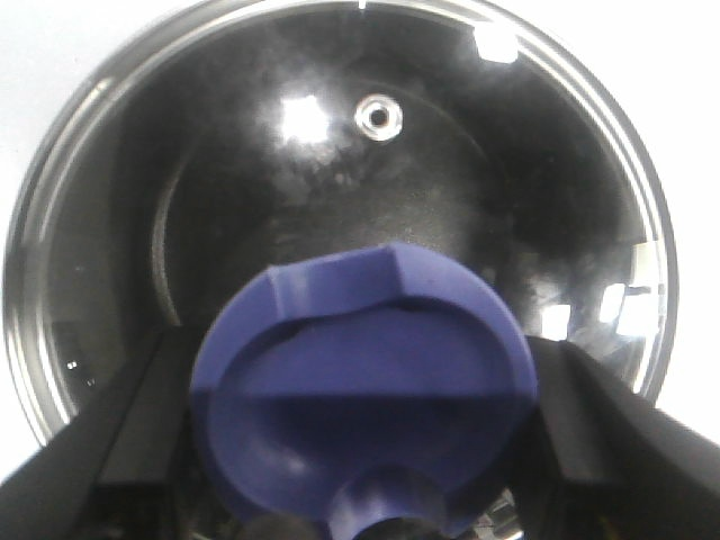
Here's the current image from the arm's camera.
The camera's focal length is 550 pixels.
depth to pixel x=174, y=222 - 9 inches.
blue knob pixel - x=362, y=396
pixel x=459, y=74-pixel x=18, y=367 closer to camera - Pixel x=18, y=367.
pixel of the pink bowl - Not in this picture.
